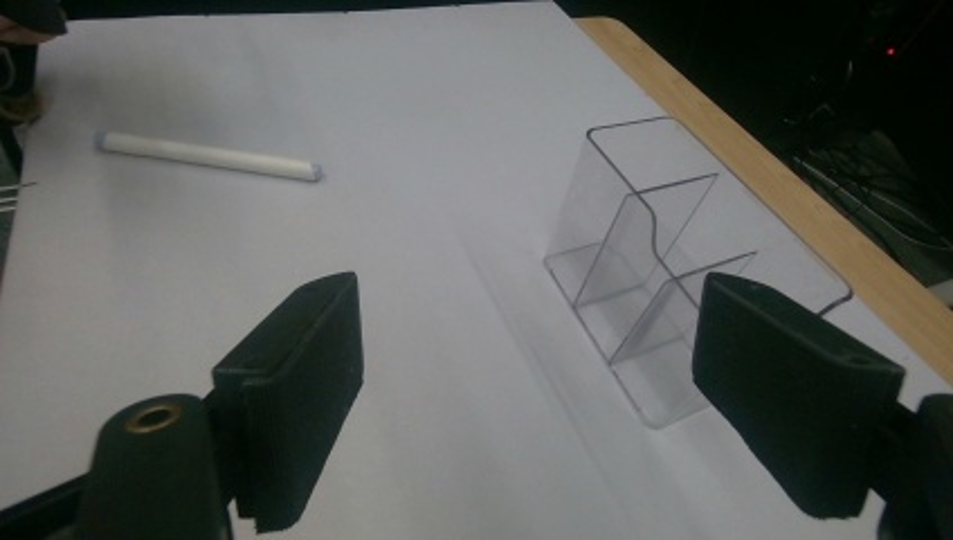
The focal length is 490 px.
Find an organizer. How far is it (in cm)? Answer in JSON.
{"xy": [630, 241], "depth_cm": 23.5}
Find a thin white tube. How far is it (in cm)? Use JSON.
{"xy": [120, 142], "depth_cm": 32.6}
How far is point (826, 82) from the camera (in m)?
1.729
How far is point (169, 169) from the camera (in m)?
0.327
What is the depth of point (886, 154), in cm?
183.8
